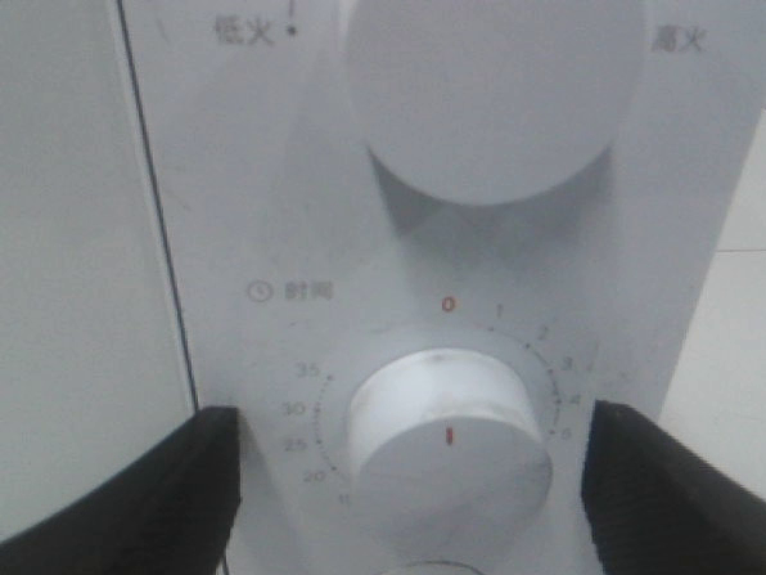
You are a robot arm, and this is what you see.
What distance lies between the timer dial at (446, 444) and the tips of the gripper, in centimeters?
1.3
